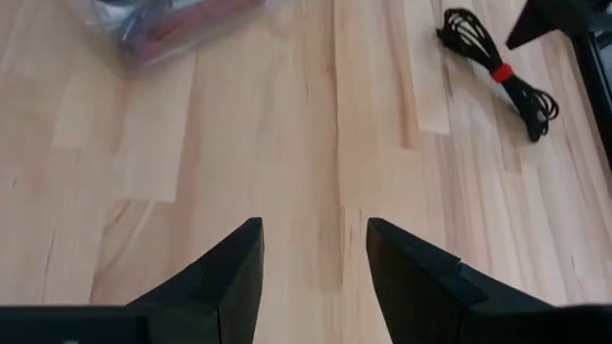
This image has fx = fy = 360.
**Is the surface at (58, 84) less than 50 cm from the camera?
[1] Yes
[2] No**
1

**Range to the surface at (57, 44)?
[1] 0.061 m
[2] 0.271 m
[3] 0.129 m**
2

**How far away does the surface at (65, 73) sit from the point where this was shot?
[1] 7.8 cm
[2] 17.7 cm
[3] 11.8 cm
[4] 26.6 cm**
4

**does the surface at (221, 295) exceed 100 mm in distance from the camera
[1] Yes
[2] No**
2

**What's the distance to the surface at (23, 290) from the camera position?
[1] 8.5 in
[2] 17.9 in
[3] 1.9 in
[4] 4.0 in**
1

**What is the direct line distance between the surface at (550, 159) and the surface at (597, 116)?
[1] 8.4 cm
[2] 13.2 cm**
2

